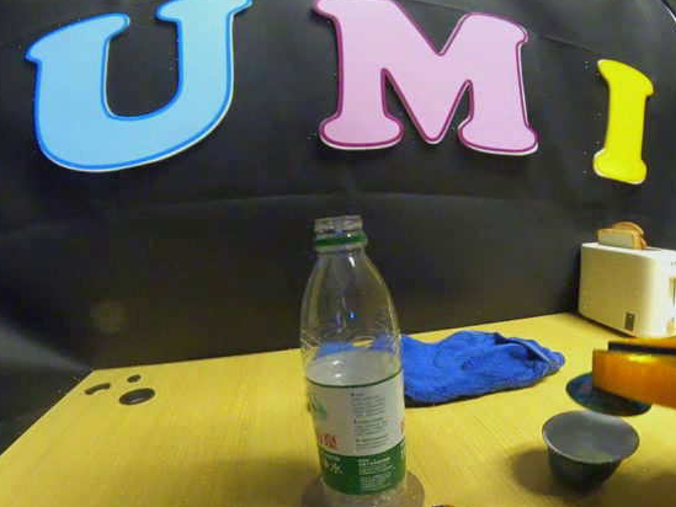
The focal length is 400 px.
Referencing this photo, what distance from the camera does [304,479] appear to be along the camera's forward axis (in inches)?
10.64

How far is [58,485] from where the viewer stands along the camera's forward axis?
0.241 meters

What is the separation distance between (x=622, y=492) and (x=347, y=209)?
504 millimetres

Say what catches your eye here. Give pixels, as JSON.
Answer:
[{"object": "water bottle", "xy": [354, 377]}, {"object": "teacup", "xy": [587, 447]}]

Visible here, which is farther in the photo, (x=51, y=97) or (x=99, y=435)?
(x=51, y=97)

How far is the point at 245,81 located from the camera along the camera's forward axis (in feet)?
1.591

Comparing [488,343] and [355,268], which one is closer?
[355,268]

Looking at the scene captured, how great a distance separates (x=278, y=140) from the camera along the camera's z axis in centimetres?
51.8

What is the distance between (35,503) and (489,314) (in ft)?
2.383

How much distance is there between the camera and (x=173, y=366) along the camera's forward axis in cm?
56.5

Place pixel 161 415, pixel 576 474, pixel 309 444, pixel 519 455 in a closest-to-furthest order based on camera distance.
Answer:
pixel 576 474
pixel 519 455
pixel 309 444
pixel 161 415

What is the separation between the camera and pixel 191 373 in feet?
1.738

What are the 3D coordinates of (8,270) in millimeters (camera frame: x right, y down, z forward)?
(-524, -8, 476)

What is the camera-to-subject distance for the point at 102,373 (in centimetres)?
54.3

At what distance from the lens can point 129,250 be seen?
51.5 cm

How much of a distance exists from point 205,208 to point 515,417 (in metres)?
0.477

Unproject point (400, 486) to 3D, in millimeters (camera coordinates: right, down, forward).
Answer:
(43, 172, 218)

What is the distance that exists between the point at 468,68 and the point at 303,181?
12.98 inches
